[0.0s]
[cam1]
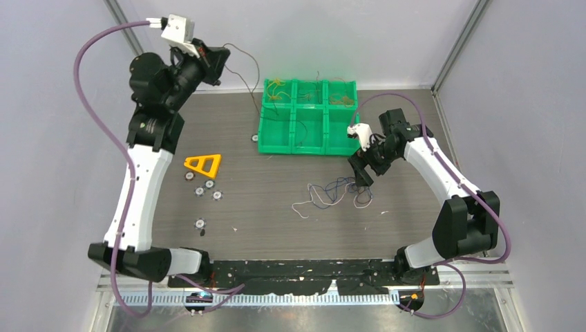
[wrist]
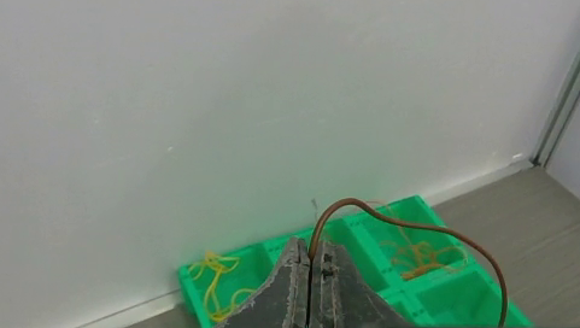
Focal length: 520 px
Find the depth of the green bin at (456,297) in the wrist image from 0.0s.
69.6 centimetres
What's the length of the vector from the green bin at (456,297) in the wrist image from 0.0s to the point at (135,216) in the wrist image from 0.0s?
43.4 centimetres
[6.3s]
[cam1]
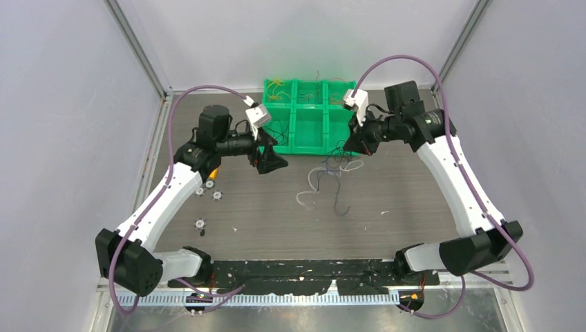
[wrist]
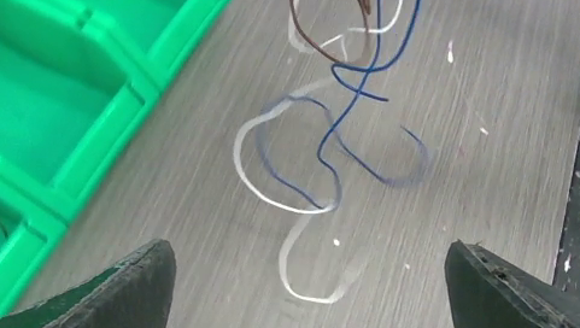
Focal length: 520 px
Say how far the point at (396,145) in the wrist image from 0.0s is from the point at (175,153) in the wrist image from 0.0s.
34.0 centimetres
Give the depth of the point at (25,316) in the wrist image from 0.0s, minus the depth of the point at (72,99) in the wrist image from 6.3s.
20.4 centimetres
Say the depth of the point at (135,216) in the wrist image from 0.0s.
63.0 centimetres
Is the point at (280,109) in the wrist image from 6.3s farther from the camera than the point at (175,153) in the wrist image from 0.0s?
no
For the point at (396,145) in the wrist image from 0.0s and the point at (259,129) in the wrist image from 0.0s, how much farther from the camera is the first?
13.9 centimetres
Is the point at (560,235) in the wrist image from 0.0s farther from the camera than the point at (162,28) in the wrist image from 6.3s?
yes
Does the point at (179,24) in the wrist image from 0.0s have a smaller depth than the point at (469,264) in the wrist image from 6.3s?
no
